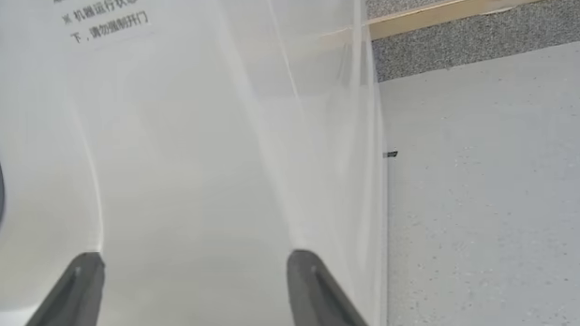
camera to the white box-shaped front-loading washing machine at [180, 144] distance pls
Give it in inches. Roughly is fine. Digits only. 7
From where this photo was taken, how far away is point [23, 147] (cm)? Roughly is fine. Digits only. 22
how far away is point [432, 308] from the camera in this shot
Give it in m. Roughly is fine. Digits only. 0.54
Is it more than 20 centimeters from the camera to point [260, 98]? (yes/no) no
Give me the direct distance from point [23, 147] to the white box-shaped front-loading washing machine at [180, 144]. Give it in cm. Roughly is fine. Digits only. 10
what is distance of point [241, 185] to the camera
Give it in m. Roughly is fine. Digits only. 0.19
